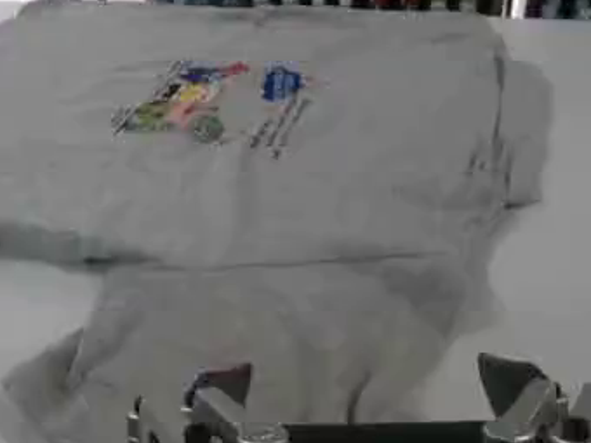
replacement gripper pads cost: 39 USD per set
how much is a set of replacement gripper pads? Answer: 39 USD
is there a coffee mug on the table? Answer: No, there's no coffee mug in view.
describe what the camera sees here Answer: A grey garment with a colorful print lies partly folded on a white surface, with gripper jaws at the bottom edge.
What is the distance between the camera and the spot at 245,348? Answer: In this image, the depth of the spot at 245,348 is roughly 27.8 cm.
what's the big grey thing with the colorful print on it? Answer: A piece of clothing, likely a shirt
Checking: how far is the spot at 119,224 from my camera right now? Answer: The estimated depth of the spot at 119,224 from the camera is 36.6 cm.
